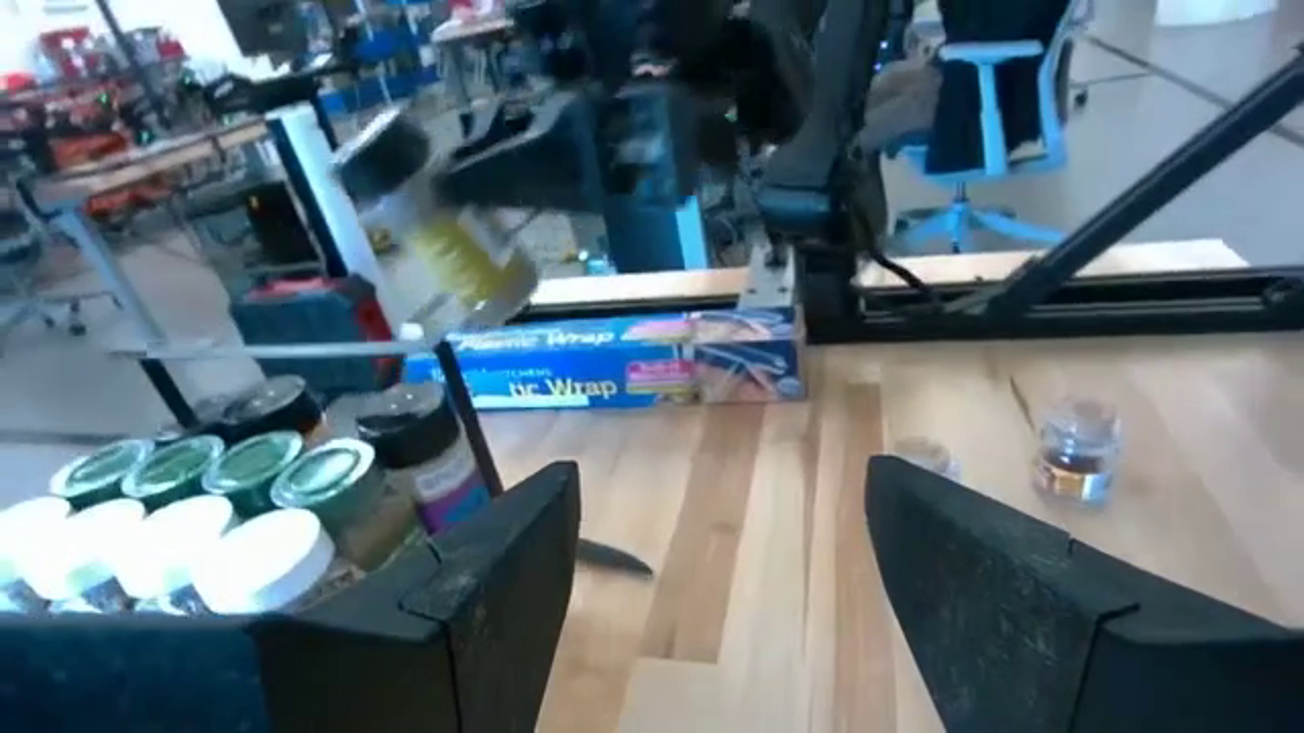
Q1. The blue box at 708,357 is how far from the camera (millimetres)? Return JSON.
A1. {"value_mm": 518}

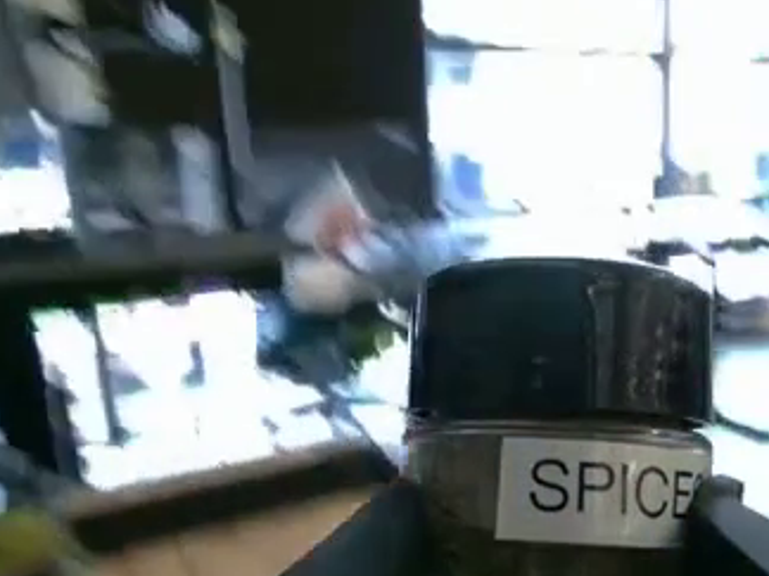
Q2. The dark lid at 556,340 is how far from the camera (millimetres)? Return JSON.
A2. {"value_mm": 94}

